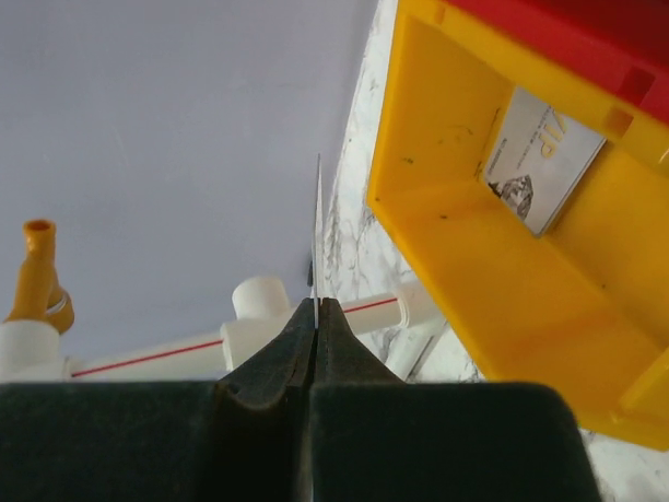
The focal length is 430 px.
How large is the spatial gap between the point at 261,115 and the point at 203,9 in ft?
0.40

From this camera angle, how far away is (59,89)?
347 millimetres

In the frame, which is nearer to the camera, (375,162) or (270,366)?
(270,366)

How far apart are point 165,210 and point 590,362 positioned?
455mm

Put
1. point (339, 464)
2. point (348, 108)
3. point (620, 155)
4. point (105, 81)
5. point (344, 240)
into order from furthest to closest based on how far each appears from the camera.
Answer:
point (344, 240) → point (348, 108) → point (105, 81) → point (620, 155) → point (339, 464)

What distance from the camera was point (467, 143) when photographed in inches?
9.85

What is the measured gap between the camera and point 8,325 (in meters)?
0.26

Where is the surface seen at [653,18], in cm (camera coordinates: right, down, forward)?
(9.0, -6.5, 11.9)

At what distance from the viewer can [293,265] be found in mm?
694

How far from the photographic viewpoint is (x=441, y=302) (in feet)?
0.67

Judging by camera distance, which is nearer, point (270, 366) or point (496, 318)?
point (270, 366)

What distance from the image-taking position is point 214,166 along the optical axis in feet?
1.56

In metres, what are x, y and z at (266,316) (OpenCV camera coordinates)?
(-0.045, 0.043, 0.285)

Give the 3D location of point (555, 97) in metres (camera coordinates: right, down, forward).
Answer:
(0.064, -0.044, 0.123)

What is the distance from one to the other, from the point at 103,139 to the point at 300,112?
0.19 meters

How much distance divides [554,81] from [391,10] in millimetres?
263

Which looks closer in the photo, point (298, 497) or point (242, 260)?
point (298, 497)

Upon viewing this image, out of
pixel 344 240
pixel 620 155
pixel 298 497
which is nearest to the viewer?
pixel 298 497

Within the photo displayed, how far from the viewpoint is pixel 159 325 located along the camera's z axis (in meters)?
0.70

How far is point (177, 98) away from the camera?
0.39 metres

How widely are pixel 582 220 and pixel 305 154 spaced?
35.1 cm

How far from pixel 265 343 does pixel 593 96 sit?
22.5cm

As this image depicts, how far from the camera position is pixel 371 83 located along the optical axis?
40.1 cm
